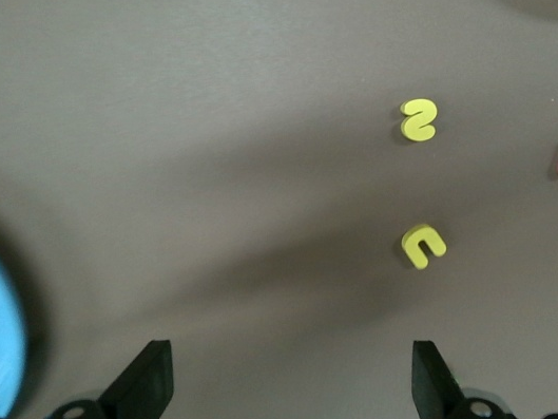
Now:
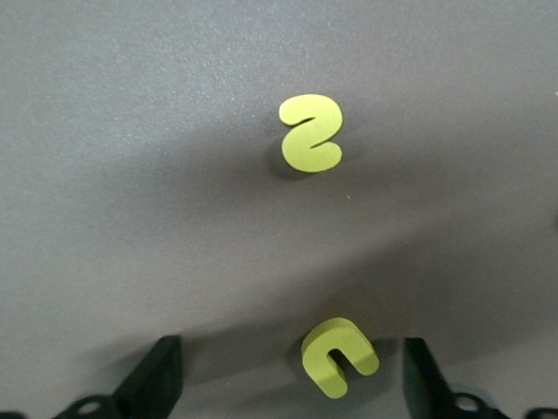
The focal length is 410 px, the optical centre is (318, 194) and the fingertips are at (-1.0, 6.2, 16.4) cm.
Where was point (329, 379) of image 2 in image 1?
[418, 257]
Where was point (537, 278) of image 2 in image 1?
[535, 205]
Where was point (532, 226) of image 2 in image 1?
[534, 176]
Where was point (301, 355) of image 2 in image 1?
[403, 243]
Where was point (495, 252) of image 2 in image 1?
[512, 190]
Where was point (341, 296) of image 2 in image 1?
[426, 211]
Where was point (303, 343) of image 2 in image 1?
[404, 236]
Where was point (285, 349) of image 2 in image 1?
[393, 241]
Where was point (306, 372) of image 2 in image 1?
[406, 252]
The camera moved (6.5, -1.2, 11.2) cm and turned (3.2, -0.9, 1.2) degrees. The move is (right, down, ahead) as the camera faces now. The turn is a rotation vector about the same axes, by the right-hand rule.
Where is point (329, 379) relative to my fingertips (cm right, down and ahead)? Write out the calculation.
Same point in image 1: (418, 257)
Lens distortion: small
With the camera's turn undone = (418, 257) rotated by (-3.2, 0.9, -1.2) degrees = (427, 279)
Parallax in y = 279 − 379 = -100 px
Pixels from centre = 279 − 194 = 85 px
Depth = (focal length × move down − pixels from centre × move ahead) ÷ parallax = (410 × (-1.2) − 85 × 11.2) ÷ (-100) = (-492 − 952) ÷ (-100) = -1444 ÷ (-100) = 14.4 cm
Right of the camera = (x − centre x) × depth ÷ focal length = (329 − 318) × 14.4 ÷ 410 = 0.4 cm
Down from the camera = (y − centre y) × depth ÷ focal length = (379 − 194) × 14.4 ÷ 410 = 6.5 cm
From the fingertips = (right, down, depth) − fingertips = (0.4, 6.5, 14.4) − (-1.0, 6.2, 16.4) = (1.4, 0.3, -2.0) cm
Is that point where the fingertips would close? yes
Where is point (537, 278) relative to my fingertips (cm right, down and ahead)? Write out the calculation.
Same point in image 1: (535, 205)
Lens distortion: small
With the camera's turn undone = (535, 205) rotated by (-3.2, 0.9, -1.2) degrees = (544, 223)
Parallax in y = 223 − 278 = -55 px
Pixels from centre = 223 − 194 = 29 px
Depth = (focal length × move down − pixels from centre × move ahead) ÷ parallax = (410 × (-1.2) − 29 × 11.2) ÷ (-55) = (-492 − 324.8) ÷ (-55) = -816.8 ÷ (-55) = 14.9 cm
Right of the camera = (x − centre x) × depth ÷ focal length = (537 − 318) × 14.9 ÷ 410 = 8.0 cm
Down from the camera = (y − centre y) × depth ÷ focal length = (278 − 194) × 14.9 ÷ 410 = 3.1 cm
From the fingertips = (right, down, depth) − fingertips = (8.0, 3.1, 14.9) − (-1.0, 6.2, 16.4) = (9.0, -3.1, -1.5) cm
Is that point where the fingertips would close? no
